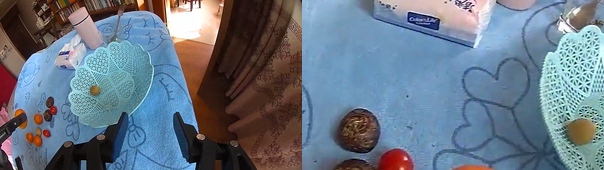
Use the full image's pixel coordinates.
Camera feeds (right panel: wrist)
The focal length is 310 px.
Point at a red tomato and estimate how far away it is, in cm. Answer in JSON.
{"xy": [394, 165], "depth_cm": 24.5}
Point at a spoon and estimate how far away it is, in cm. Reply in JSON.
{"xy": [594, 3], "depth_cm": 32.1}
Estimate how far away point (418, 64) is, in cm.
31.7
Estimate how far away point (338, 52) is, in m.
0.311
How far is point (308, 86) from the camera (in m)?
0.286
